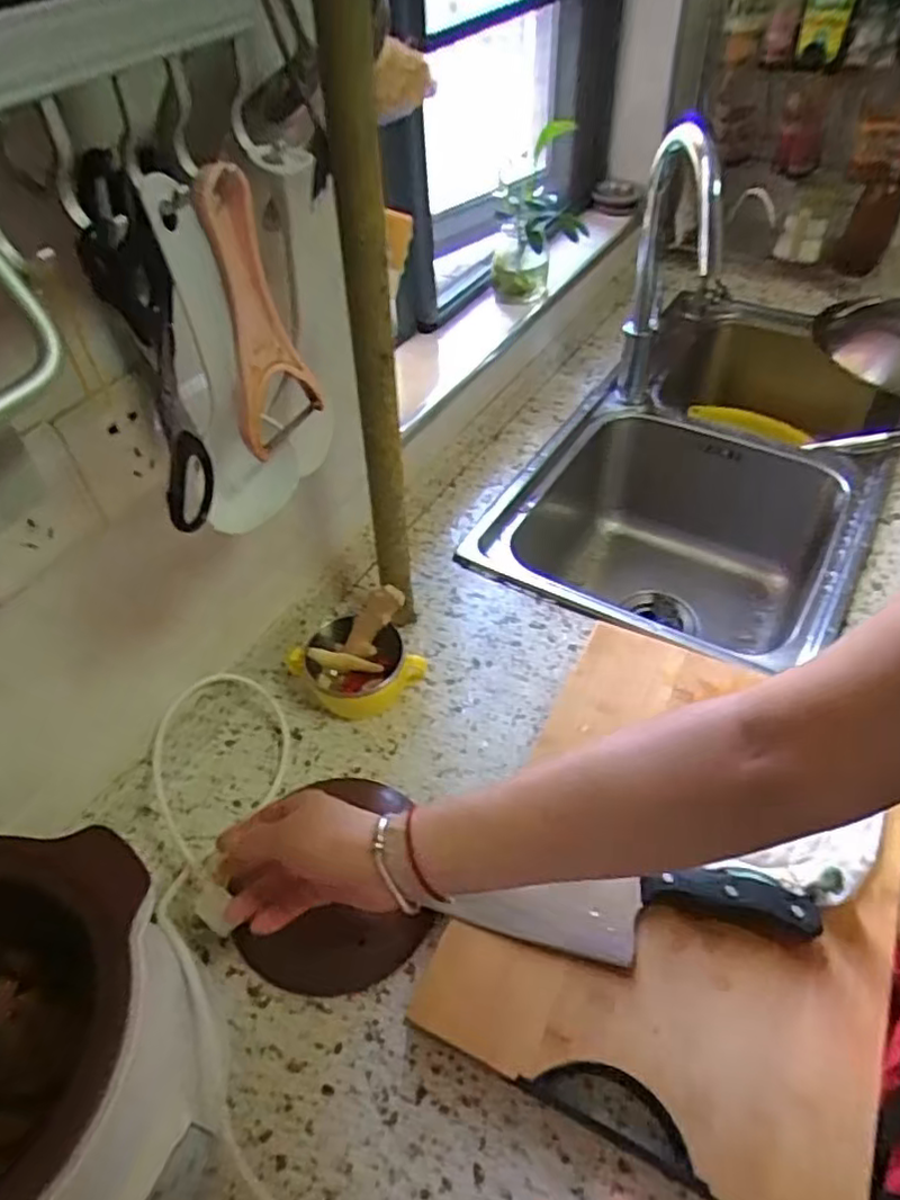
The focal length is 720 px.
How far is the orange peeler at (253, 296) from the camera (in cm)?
38.1
